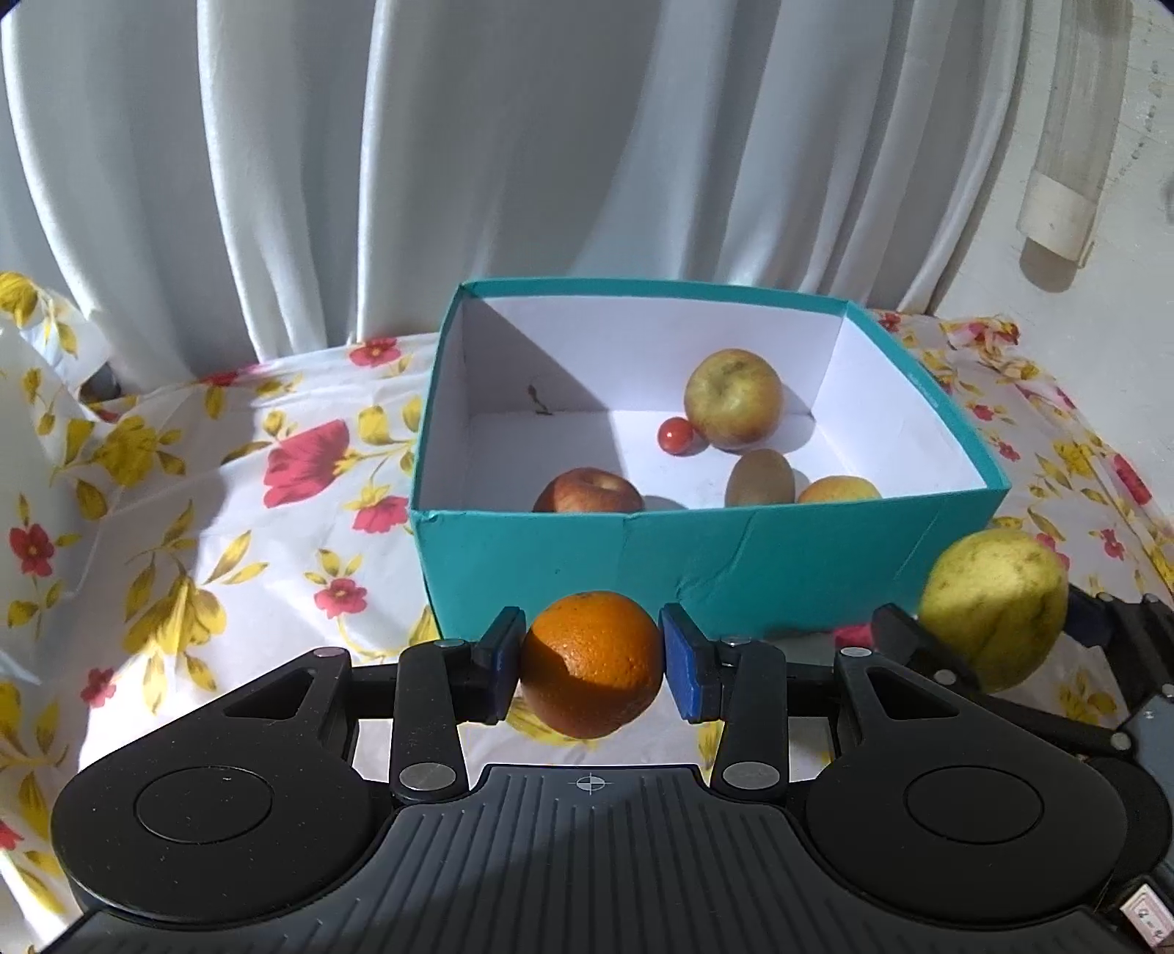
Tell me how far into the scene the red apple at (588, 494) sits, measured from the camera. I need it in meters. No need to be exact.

0.27 meters

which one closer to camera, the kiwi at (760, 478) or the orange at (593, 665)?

the orange

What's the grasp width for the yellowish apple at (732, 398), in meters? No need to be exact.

0.07 meters

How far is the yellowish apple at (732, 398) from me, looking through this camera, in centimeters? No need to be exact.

35 centimeters

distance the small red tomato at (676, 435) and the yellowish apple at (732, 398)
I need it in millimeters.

47 millimeters

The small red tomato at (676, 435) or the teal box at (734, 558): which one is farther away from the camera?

the small red tomato

